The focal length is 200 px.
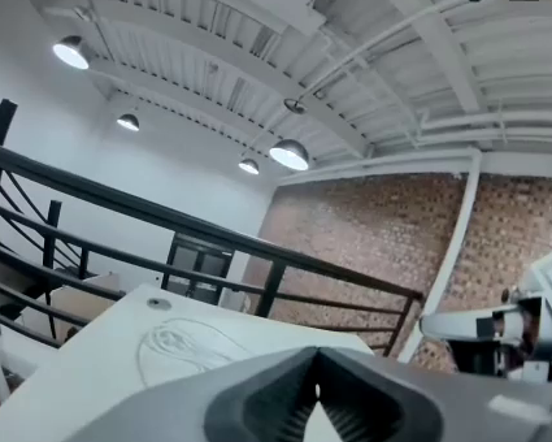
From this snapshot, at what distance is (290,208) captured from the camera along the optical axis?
4691 millimetres

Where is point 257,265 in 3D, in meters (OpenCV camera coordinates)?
(-0.486, 1.151, 4.987)

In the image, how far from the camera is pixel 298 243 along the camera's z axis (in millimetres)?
3822

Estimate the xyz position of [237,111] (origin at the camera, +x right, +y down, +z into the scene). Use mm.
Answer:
(-826, -2243, 3857)

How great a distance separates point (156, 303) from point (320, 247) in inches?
115.03

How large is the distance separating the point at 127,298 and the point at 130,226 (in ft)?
16.930

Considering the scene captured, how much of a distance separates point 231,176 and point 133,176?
2.534 m

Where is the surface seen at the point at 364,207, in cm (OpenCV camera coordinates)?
(125.1, -22.1, 262.8)

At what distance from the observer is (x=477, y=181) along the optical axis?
1.239 m

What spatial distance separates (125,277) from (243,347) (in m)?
5.101

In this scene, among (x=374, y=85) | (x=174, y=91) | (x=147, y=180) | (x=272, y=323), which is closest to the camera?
(x=272, y=323)

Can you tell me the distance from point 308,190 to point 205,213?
9.166ft

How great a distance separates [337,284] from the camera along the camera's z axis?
2.529 m

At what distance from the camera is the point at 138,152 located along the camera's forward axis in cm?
450.3

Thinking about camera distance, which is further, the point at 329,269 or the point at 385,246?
the point at 385,246

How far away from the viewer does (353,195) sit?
9.568 feet

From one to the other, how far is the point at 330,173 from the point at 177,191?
378.9cm

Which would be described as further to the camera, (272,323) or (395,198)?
(395,198)

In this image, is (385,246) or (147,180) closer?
(385,246)

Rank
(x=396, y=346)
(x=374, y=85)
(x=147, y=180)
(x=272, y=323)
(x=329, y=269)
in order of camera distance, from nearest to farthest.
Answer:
1. (x=272, y=323)
2. (x=329, y=269)
3. (x=396, y=346)
4. (x=374, y=85)
5. (x=147, y=180)

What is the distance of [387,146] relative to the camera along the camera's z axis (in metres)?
2.702

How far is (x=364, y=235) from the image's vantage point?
2.436 meters

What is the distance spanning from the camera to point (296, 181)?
485.7cm
